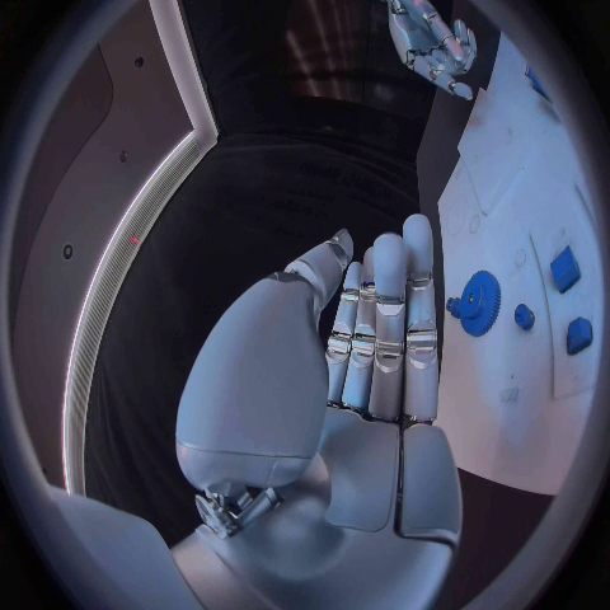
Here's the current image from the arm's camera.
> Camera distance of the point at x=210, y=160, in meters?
1.009
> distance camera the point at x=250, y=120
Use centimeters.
102.2
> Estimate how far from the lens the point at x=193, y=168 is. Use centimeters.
101.1
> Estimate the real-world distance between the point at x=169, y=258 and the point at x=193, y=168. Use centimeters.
71.0
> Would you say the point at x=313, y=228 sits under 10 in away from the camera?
Nope
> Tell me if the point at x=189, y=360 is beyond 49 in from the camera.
Nope
